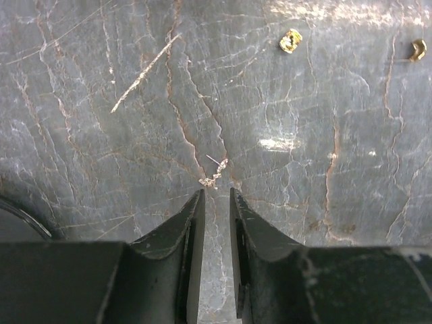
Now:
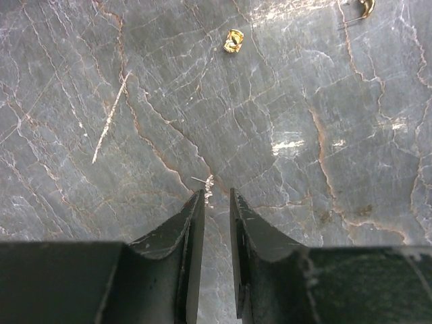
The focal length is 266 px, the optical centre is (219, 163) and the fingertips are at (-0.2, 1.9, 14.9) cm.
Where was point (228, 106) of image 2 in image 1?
[263, 100]
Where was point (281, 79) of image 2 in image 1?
[319, 91]
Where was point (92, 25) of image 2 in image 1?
out of view
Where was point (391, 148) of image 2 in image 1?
[389, 182]
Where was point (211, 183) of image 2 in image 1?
[224, 166]
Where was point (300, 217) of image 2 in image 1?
[292, 219]
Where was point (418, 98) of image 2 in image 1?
[426, 146]
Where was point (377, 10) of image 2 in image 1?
[423, 58]
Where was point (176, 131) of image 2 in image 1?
[206, 108]
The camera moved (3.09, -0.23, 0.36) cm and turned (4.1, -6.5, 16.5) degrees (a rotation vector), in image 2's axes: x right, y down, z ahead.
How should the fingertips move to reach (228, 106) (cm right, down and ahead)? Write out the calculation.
In image 1: (263, 100)
Lens distortion: small
Without the rotation = (263, 100) rotated by (-4.1, 6.5, -16.5) degrees = (276, 104)
Shift in x = 276 − 228 = 48 px
Pixels from centre = 276 − 219 = 57 px
Depth = (focal length × move right − pixels from centre × move ahead) ÷ shift = (266 × 3.09 − 57 × 0.36) ÷ 48 = (821.94 − 20.52) ÷ 48 = 801.42 ÷ 48 = 16.7 cm
Right of the camera = (x − centre x) × depth ÷ focal length = (228 − 219) × 16.7 ÷ 266 = 0.6 cm
Down from the camera = (y − centre y) × depth ÷ focal length = (106 − 163) × 16.7 ÷ 266 = -3.6 cm
Offset = (right, down, depth) − fingertips = (0.6, -3.6, 16.7) − (-0.2, 1.9, 14.9) = (0.8, -5.5, 1.8) cm
Between the fingers? no
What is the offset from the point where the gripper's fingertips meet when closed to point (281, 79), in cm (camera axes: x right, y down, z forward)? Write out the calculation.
In image 1: (319, 91)
Lens distortion: small
Without the rotation = (319, 91) rotated by (-4.1, 6.5, -16.5) degrees = (329, 78)
Shift in x = 329 − 281 = 48 px
Pixels from centre = 329 − 219 = 110 px
Depth = (focal length × move right − pixels from centre × move ahead) ÷ shift = (266 × 3.09 − 110 × 0.36) ÷ 48 = (821.94 − 39.6) ÷ 48 = 782.34 ÷ 48 = 16.3 cm
Right of the camera = (x − centre x) × depth ÷ focal length = (281 − 219) × 16.3 ÷ 266 = 3.8 cm
Down from the camera = (y − centre y) × depth ÷ focal length = (79 − 163) × 16.3 ÷ 266 = -5.1 cm
Offset = (right, down, depth) − fingertips = (3.8, -5.1, 16.3) − (-0.2, 1.9, 14.9) = (4.0, -7.0, 1.4) cm
Between the fingers? no
